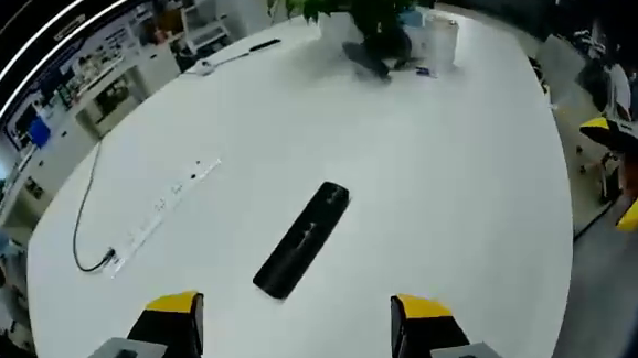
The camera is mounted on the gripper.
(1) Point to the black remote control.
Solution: (301, 238)
